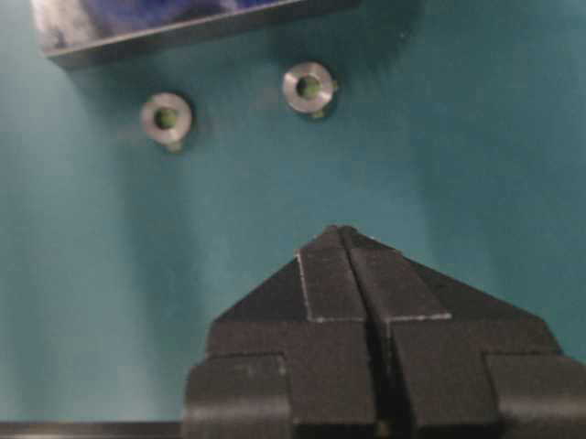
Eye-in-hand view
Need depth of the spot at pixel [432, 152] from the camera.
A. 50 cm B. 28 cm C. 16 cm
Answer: B.
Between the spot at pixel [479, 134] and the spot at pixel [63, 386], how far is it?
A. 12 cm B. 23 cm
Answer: B.
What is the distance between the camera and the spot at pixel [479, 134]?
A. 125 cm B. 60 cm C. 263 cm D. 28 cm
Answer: D.
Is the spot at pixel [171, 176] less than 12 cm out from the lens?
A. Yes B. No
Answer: B.
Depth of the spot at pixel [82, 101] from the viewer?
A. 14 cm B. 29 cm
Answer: B.
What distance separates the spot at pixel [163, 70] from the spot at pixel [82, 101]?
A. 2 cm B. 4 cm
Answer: B.
